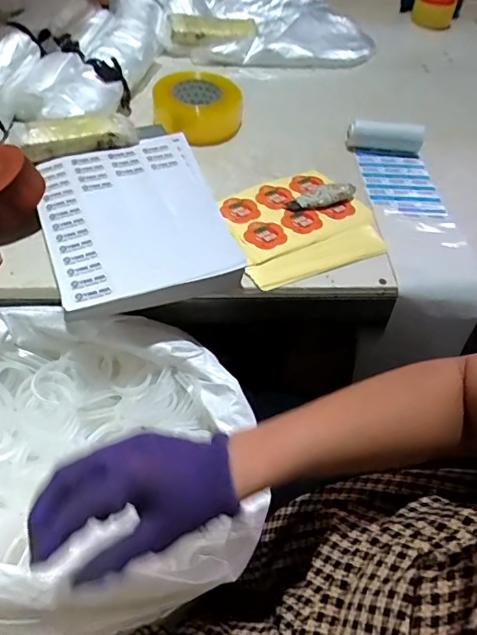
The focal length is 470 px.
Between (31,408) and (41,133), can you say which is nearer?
(31,408)

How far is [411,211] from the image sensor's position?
0.666 metres

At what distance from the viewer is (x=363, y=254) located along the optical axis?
61.3 centimetres

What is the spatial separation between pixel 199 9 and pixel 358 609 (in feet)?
3.381

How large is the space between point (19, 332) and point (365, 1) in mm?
1027

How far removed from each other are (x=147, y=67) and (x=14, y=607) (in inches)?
30.56

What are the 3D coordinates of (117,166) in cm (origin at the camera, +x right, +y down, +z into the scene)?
(-15.9, -20.0, 62.5)

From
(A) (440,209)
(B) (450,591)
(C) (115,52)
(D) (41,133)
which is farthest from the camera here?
(C) (115,52)

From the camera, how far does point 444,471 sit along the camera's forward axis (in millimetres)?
458

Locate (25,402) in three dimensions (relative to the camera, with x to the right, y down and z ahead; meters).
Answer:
(-0.242, 0.097, 0.535)

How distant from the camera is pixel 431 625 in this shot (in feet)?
0.984

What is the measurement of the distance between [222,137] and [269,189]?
0.568 ft

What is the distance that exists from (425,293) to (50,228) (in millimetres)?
457

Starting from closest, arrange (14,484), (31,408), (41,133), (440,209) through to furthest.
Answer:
(14,484) → (31,408) → (41,133) → (440,209)

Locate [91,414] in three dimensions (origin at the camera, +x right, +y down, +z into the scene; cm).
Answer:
(-17.5, 11.6, 56.3)

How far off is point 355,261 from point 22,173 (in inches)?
16.59

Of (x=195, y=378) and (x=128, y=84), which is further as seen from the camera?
(x=128, y=84)

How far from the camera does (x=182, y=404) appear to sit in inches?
21.74

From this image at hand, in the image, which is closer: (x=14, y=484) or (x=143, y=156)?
(x=14, y=484)

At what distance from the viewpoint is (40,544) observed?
0.313m

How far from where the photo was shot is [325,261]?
596 mm

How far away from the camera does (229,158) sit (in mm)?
704

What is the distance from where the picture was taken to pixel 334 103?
3.085 feet
